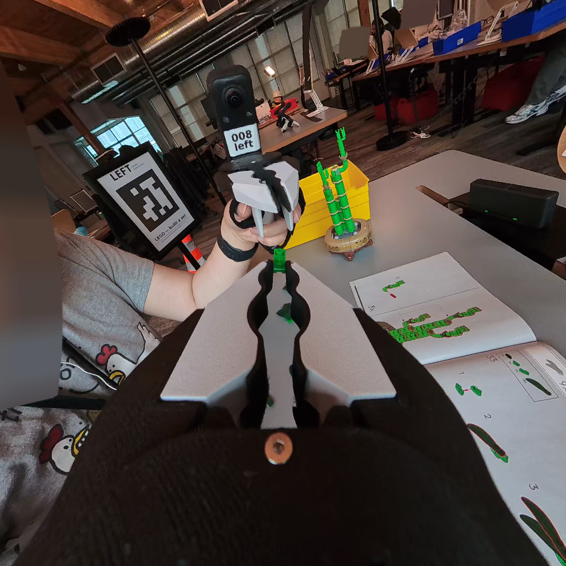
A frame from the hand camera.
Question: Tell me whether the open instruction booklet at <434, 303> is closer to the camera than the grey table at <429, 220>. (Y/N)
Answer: Y.

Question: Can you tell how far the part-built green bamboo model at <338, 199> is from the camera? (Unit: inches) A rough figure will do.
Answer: 19

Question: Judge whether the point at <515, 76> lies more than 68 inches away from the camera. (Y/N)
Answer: Y.

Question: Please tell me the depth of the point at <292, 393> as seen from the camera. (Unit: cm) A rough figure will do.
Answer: 35

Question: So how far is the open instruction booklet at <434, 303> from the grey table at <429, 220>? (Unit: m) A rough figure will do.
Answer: 0.24

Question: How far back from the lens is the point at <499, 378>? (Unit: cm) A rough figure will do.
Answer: 26

